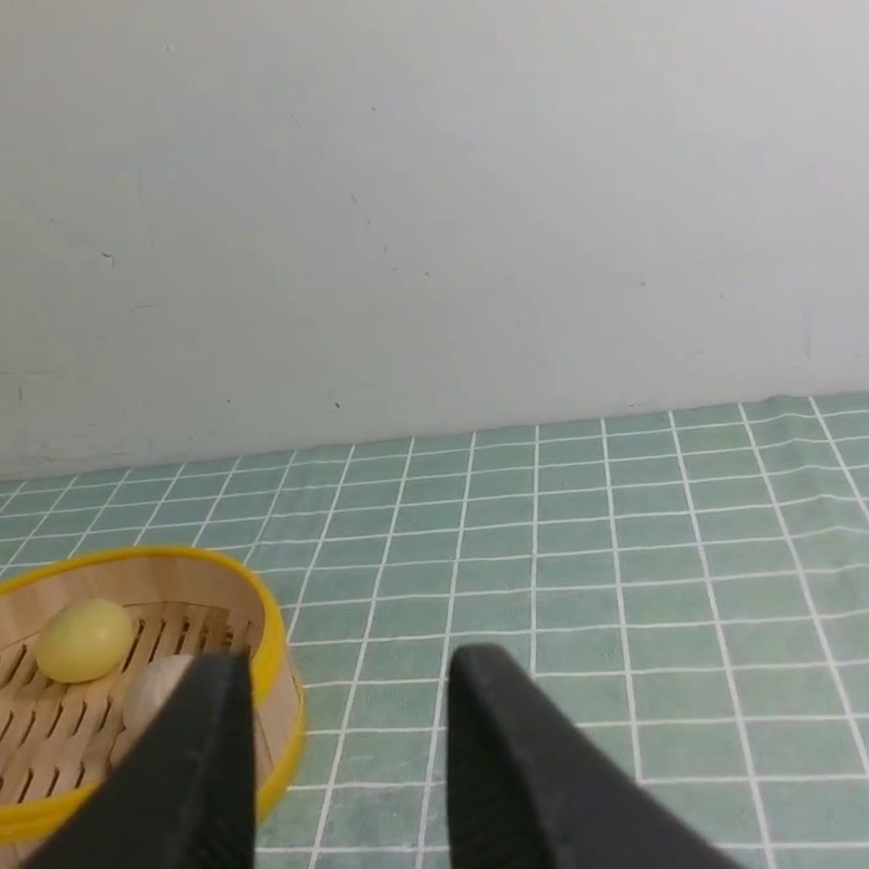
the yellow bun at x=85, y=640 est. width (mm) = 55
